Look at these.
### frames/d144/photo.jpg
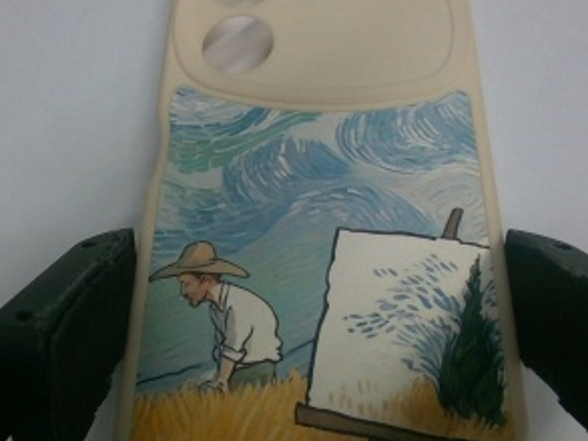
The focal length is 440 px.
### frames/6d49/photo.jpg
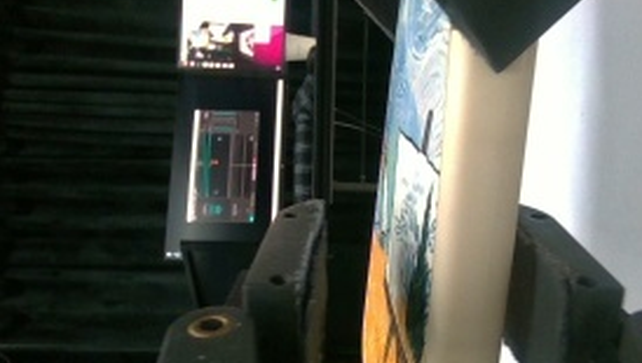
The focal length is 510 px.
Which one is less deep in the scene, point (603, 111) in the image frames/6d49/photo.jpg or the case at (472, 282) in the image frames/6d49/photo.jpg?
The case at (472, 282) in the image frames/6d49/photo.jpg.
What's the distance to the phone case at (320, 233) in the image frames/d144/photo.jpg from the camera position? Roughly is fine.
Roughly 9cm.
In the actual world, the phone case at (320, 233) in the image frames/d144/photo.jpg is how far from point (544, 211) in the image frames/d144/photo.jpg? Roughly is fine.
Roughly 7cm.
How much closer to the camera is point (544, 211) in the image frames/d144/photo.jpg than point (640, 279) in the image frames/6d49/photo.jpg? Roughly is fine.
6cm.
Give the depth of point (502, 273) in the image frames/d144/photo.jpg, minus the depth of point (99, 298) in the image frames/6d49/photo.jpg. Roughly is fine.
-180cm.
